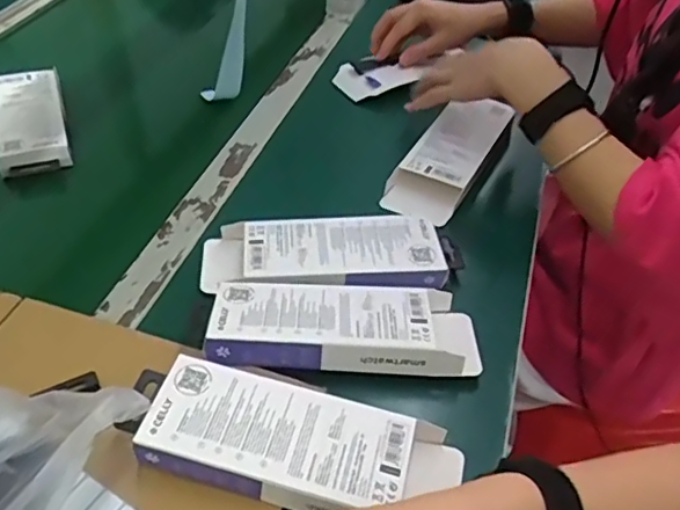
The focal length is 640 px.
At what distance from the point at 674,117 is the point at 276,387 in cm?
44.5

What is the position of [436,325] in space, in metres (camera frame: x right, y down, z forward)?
(0.075, 0.055, 0.503)

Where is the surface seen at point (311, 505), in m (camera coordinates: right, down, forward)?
(-0.018, 0.154, 0.394)

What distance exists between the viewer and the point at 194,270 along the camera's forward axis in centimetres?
56.4

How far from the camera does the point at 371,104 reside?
0.81 meters

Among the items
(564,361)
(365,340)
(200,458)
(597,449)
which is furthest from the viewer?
(597,449)

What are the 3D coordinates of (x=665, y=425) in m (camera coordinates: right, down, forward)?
(0.431, 0.226, 0.856)

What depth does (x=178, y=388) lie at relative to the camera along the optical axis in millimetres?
428

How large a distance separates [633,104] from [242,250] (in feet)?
1.33

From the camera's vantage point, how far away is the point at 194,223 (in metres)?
0.61

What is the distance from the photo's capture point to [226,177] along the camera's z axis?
66.4 centimetres

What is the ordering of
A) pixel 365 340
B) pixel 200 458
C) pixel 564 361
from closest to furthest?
pixel 200 458
pixel 365 340
pixel 564 361

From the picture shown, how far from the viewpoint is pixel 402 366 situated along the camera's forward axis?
1.575 ft

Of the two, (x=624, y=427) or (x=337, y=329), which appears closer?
(x=337, y=329)

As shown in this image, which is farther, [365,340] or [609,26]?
[609,26]

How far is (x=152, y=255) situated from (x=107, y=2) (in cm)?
73.6

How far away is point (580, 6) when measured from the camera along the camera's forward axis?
0.86m

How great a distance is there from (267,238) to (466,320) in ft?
0.61

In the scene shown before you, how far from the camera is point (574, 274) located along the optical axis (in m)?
0.74

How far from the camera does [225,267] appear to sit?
0.55m

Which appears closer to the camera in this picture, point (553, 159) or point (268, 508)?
point (268, 508)

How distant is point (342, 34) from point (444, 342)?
577 millimetres

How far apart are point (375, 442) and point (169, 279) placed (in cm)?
24.7
